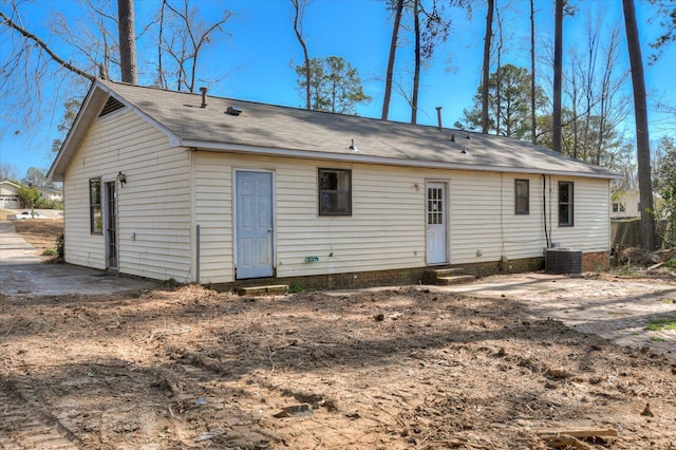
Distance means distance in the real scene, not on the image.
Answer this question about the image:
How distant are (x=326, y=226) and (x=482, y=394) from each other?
6.47 meters

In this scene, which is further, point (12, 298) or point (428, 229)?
point (428, 229)

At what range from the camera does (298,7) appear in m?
26.8

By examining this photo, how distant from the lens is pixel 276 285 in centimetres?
926

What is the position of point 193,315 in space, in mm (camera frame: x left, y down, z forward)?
(2017, 1263, 6996)

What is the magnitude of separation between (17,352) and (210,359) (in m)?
1.95

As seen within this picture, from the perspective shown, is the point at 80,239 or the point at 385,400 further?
the point at 80,239

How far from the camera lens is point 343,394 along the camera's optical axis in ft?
13.2

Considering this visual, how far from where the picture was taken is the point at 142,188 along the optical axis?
10297 mm

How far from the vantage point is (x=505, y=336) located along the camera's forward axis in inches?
241

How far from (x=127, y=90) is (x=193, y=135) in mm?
3477

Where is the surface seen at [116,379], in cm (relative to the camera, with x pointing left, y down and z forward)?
(189, 132, 428)

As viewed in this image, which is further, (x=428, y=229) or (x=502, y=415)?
(x=428, y=229)

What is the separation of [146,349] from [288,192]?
4917mm

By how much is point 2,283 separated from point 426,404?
953 centimetres

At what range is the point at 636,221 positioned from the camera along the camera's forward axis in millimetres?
20031

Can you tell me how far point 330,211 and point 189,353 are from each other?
5.65 meters

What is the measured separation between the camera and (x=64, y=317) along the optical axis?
6508 mm

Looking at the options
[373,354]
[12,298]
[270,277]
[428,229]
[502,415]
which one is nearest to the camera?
[502,415]

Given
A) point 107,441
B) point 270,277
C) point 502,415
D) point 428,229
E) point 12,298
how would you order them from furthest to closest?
point 428,229
point 270,277
point 12,298
point 502,415
point 107,441

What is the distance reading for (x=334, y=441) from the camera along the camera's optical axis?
10.6ft

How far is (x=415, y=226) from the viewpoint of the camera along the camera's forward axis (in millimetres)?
11758

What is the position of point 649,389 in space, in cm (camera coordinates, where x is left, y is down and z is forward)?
(-273, 144, 438)
